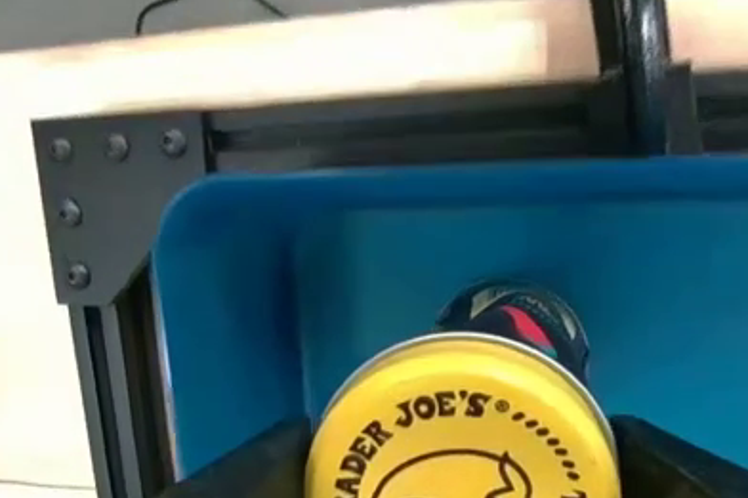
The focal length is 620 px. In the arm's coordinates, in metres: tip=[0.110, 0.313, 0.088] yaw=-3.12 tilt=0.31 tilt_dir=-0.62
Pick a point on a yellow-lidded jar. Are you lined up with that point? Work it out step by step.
Yellow-lidded jar: at (460, 491)
Going straight down, the gripper lands at: (465, 447)
Gap right in the image ≈ 0.003 m
Gap up in the image ≈ 0.001 m
Image right, in the arm's axes = (cos(yaw), sin(yaw)) = (cos(-3.12), sin(-3.12)) = (-1.000, -0.022)
Image up, in the arm's axes = (-sin(yaw), cos(yaw)) = (0.022, -1.000)
Move = gap right × image right + gap up × image up = 0.003 × (-1.000, -0.022) + 0.001 × (0.022, -1.000) = (-0.003, -0.001) m
Goal = tip + move = (0.110, 0.313) + (-0.003, -0.001) = (0.107, 0.312) m
Distance to move = √((-0.003)² + (-0.001)²) = 0.003 m
Lined up (within 0.02 m)? 0.003 < 0.02, so yes
